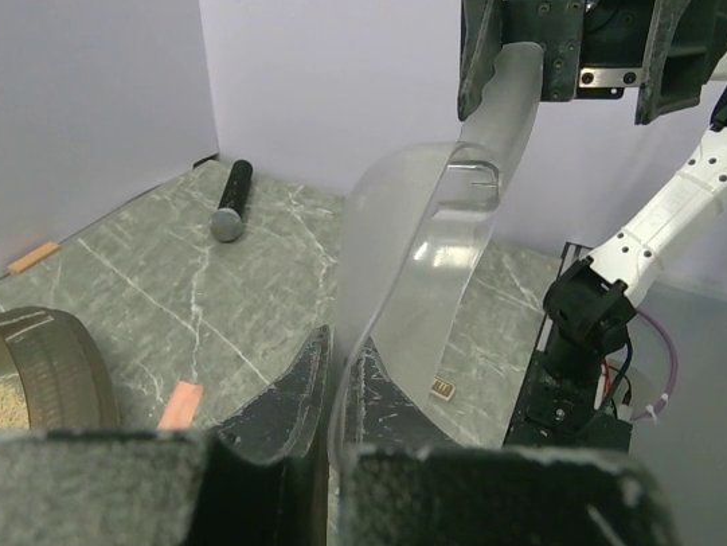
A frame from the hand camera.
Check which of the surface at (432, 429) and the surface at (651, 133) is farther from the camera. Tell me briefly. The surface at (651, 133), I'd say.
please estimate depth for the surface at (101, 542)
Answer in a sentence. Its depth is about 3.0cm.
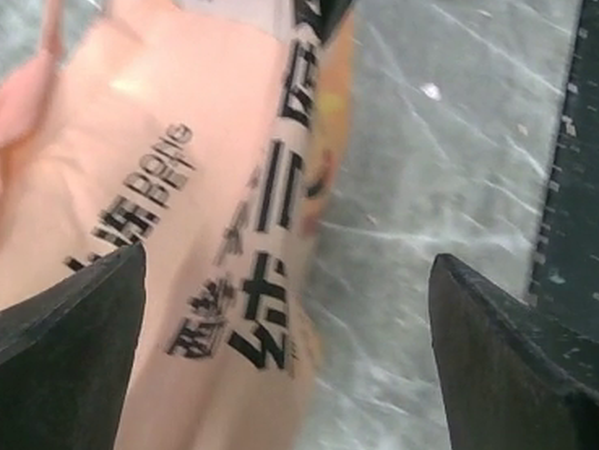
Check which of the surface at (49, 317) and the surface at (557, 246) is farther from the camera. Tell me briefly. The surface at (557, 246), I'd say.
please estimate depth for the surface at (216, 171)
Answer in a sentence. Its depth is about 19.7cm.
